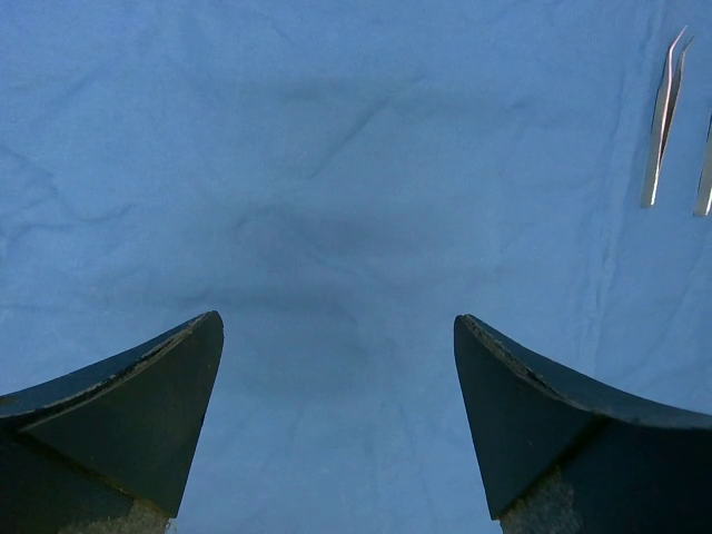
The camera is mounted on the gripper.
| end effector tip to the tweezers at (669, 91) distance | 12.1 in. |
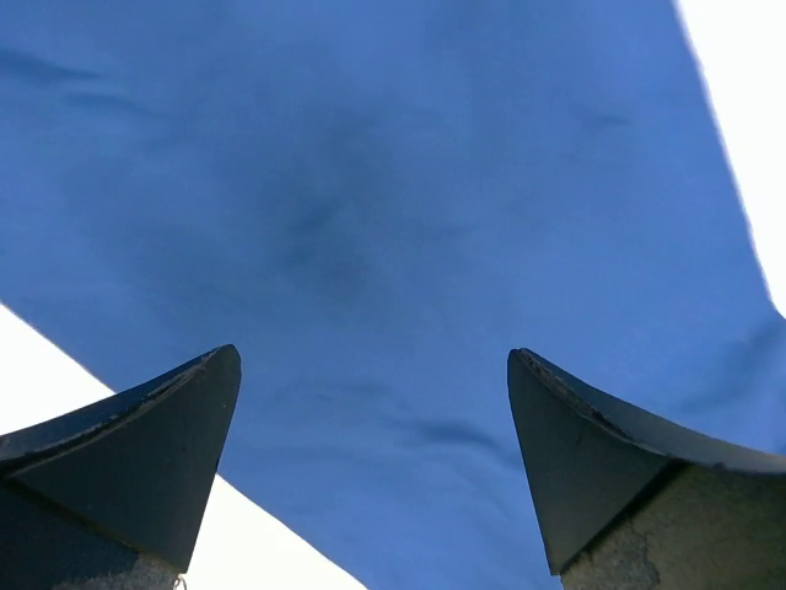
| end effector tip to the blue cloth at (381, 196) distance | 5.2 in. |
